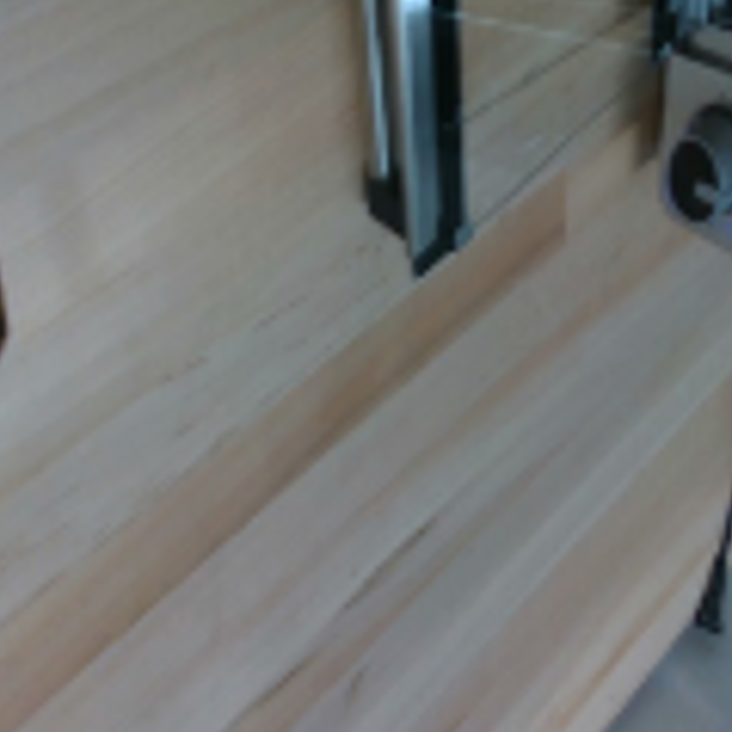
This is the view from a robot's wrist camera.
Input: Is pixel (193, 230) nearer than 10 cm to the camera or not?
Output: no
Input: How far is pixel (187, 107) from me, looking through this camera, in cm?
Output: 27.3 cm
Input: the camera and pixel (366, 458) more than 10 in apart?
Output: yes
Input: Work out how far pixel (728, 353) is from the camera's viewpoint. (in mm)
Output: 580 mm
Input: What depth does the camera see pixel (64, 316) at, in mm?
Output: 269 mm
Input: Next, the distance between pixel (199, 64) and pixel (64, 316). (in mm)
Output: 82 mm
